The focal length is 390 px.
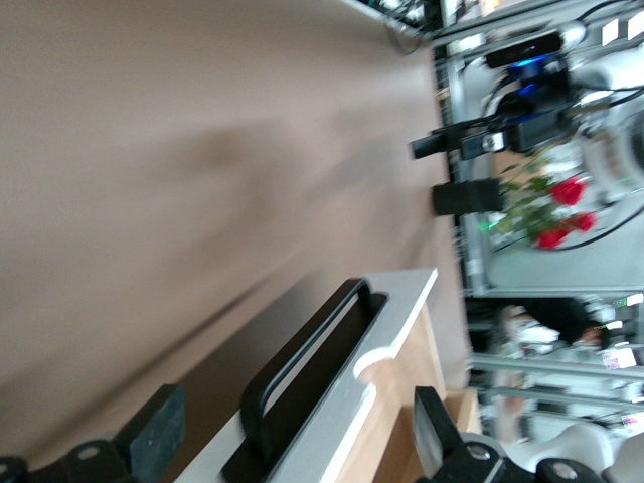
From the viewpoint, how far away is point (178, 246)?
0.333 metres

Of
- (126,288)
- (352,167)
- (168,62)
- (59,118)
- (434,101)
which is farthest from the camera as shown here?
(434,101)

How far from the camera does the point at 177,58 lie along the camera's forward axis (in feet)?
1.116

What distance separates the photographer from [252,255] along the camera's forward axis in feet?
1.367

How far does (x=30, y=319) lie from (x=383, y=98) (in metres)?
0.732

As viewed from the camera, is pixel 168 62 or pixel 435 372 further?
pixel 435 372

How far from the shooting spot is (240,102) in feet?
1.349

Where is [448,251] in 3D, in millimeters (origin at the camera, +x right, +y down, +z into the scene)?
(400, 17, 1268)

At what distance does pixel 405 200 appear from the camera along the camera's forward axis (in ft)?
2.928

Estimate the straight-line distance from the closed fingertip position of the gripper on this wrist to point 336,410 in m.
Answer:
0.074

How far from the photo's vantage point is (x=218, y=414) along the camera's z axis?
14.30 inches

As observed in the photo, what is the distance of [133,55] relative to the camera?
0.993 feet

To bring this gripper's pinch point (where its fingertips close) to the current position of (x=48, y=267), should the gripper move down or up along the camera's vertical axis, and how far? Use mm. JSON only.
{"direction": "up", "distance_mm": 49}

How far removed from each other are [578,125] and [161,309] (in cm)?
51.8

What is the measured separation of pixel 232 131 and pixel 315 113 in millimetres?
184

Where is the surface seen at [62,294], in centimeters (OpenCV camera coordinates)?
(-17.0, 3.1, 25.1)

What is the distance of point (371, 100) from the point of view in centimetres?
74.0

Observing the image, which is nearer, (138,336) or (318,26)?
(138,336)

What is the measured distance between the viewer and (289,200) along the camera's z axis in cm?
48.3

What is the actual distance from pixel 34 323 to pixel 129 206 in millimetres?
101

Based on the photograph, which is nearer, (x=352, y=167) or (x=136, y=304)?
(x=136, y=304)

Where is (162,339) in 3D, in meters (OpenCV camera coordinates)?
(-0.132, 0.076, 0.315)

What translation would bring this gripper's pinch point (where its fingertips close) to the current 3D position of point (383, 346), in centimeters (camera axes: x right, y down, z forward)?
(5.2, 0.9, 11.1)

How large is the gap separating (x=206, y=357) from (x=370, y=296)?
0.523 ft

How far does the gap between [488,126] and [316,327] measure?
367 millimetres

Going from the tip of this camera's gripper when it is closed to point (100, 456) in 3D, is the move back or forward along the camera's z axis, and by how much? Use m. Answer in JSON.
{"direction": "back", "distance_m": 0.062}

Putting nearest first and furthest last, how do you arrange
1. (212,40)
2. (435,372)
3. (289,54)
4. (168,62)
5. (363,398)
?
(363,398)
(168,62)
(212,40)
(435,372)
(289,54)
